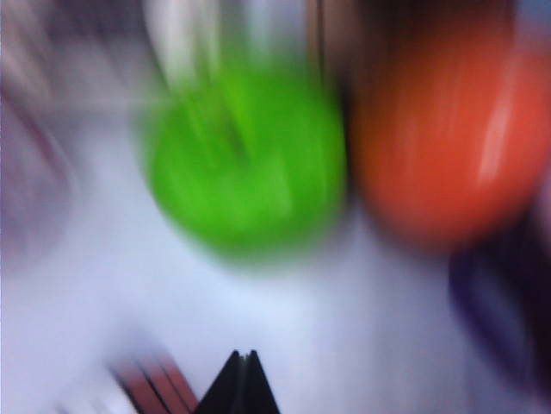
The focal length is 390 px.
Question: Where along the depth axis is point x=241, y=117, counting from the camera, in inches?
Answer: 5.4 in

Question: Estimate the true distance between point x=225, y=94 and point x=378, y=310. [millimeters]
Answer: 120 mm

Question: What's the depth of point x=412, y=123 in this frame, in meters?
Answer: 0.129 m

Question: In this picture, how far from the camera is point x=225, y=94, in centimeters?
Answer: 14.0 cm

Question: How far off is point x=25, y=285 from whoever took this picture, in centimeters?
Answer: 19.6 cm

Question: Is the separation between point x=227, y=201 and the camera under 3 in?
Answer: no

